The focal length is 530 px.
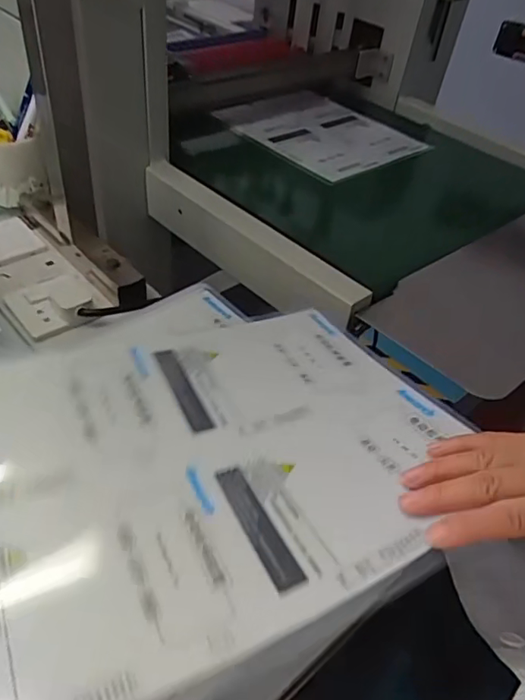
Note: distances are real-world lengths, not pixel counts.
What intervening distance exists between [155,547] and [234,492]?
63 mm

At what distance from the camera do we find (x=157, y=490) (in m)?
0.34

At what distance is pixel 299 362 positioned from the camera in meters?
0.47

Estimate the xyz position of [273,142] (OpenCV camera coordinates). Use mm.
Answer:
(19, -374, 986)

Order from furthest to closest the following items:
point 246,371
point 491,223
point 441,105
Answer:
point 441,105 > point 491,223 > point 246,371

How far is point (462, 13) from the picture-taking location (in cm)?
119.9

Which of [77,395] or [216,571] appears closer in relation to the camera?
[216,571]

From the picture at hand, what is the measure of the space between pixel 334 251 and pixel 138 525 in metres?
0.88

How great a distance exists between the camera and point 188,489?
348 mm

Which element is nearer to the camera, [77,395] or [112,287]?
[77,395]

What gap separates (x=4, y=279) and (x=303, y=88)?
797 millimetres

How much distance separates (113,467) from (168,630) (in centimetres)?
11.7

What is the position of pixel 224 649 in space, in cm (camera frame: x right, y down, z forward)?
(-2.0, 15.8, 27.2)

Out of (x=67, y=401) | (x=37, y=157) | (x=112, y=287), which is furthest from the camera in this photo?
(x=37, y=157)

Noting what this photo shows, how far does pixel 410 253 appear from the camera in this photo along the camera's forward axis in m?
1.11

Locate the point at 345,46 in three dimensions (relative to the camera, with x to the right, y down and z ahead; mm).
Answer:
(175, -644, 1176)

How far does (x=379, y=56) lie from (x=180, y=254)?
58.9 cm

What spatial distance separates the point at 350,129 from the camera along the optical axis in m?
1.07

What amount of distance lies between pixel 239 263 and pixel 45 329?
278mm

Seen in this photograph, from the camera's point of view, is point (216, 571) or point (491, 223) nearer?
point (216, 571)

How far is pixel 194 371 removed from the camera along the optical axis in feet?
1.46

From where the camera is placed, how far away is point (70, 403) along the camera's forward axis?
0.39 m

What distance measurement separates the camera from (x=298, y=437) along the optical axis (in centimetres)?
39.6
